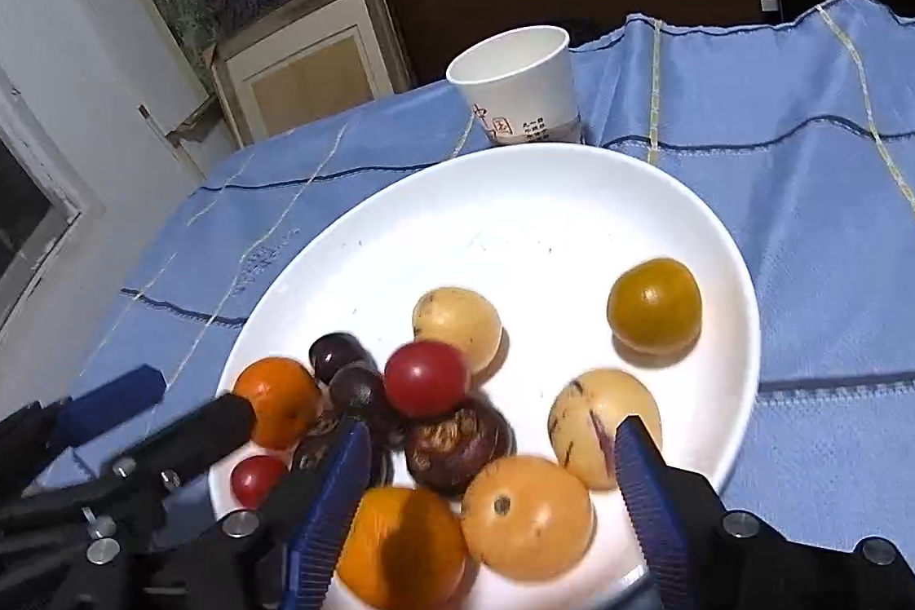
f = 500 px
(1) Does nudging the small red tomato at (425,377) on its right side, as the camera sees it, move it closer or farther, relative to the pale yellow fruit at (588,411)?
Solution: Farther
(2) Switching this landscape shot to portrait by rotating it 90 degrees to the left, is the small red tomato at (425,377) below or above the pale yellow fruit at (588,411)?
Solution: Below
